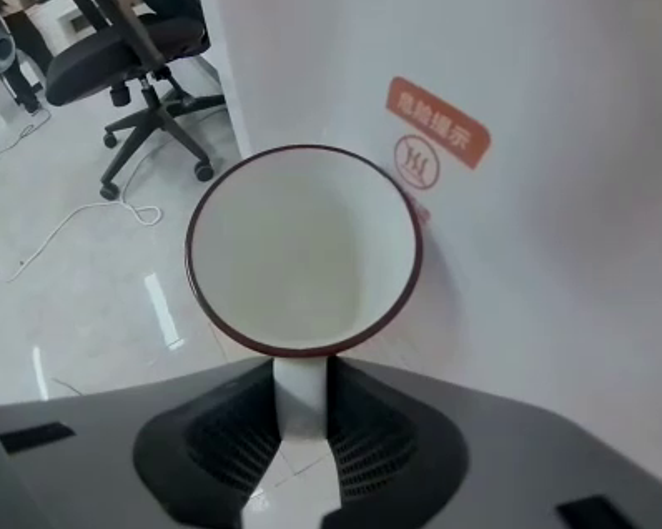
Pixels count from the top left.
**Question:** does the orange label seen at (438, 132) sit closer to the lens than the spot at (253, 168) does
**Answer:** Yes.

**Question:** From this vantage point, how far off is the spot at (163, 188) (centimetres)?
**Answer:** 74.6 centimetres.

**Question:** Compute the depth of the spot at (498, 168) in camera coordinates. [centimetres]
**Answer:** 5.3 centimetres.

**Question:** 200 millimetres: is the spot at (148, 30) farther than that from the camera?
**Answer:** Yes.

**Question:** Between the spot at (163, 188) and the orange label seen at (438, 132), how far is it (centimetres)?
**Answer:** 95.0 centimetres.

